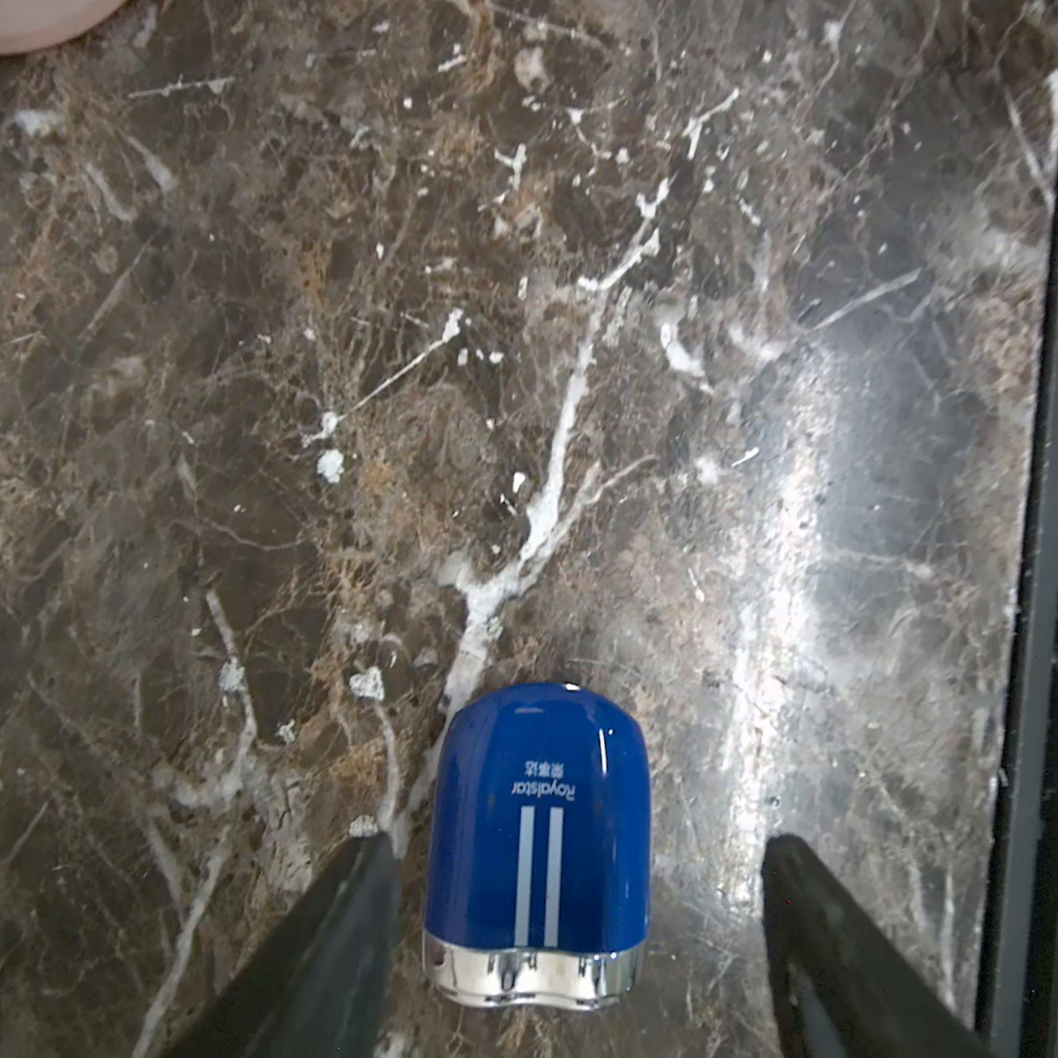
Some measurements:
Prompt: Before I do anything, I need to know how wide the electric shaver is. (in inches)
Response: 2.1 inches

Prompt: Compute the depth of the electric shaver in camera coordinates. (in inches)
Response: 5.5 inches

